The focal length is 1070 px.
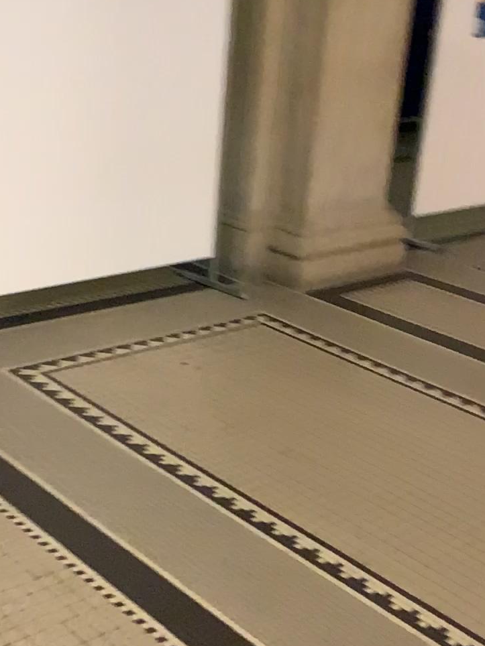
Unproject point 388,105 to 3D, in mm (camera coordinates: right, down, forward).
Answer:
(649, -969, 4824)

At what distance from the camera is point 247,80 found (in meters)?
4.65

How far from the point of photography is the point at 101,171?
13.7 ft

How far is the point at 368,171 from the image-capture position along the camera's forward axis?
4911 mm

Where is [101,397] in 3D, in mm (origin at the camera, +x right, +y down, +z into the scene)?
(-463, 244, 3491)

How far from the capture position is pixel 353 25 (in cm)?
463

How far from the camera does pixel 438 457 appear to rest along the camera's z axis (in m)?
3.27

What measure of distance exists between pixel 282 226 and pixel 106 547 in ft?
8.14

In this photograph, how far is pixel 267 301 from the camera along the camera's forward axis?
14.9 ft

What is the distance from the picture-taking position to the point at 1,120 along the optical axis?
3844mm

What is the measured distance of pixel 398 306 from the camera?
4.62m

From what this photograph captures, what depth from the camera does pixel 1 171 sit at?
12.8 ft

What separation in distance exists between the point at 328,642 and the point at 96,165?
7.73 ft

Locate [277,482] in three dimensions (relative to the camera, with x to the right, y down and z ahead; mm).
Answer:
(100, 454, 3036)
